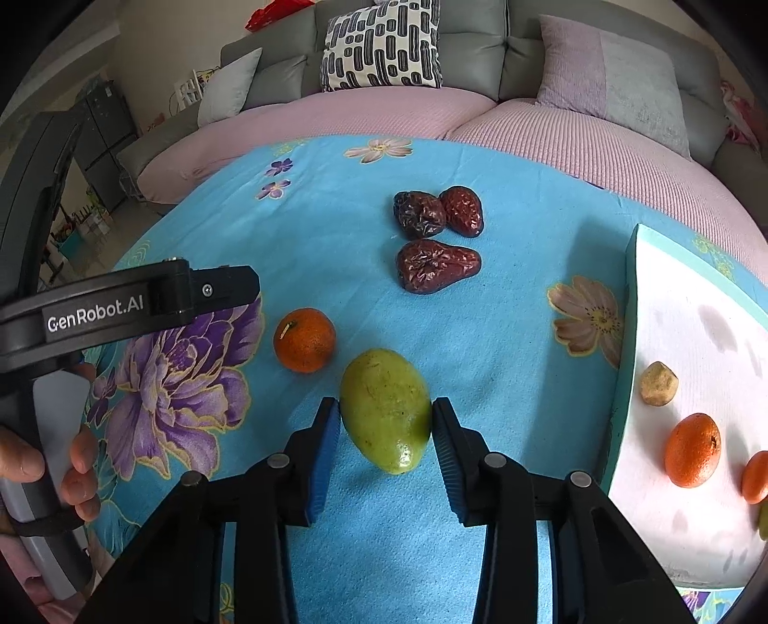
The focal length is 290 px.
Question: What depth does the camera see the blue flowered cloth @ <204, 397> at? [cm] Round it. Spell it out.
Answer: sixteen centimetres

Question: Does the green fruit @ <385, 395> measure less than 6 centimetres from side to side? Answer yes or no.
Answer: yes

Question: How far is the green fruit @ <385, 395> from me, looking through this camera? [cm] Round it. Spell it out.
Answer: eleven centimetres

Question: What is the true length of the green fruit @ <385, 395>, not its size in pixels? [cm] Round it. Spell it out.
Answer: five centimetres

